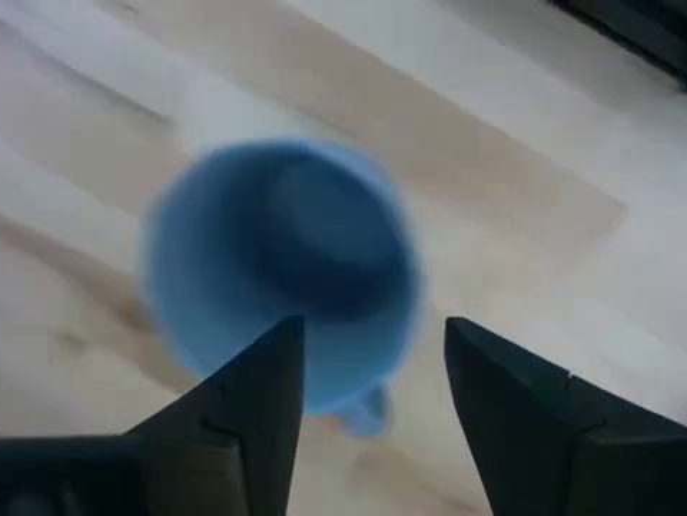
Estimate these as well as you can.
[request] I'd like the distance from the camera to the point at (312, 313). Use centimetres. Digits only.
[reply] 23.2
[request] How far is the point at (631, 85) from where the picture was taken? Use centimetres. Digits only.
[reply] 20.0
[request] What's the distance to the point at (239, 361) from the camera position? Use centimetres. Digits only.
[reply] 8.2
[request] Measure the point at (246, 295) to the point at (239, 361), straight line. Use centimetres. Digits only.
[reply] 11.8
[request] Compare the point at (246, 295) with the point at (189, 230): which one is closer to the camera?
[reply] point at (189, 230)
[request] Could you check which is nearer to the camera, the point at (324, 371) or the point at (3, 27)?
[reply] point at (324, 371)
[request] How far is it from the point at (631, 85) over to the point at (3, 27)? Use centimetres. Digits only.
[reply] 30.3
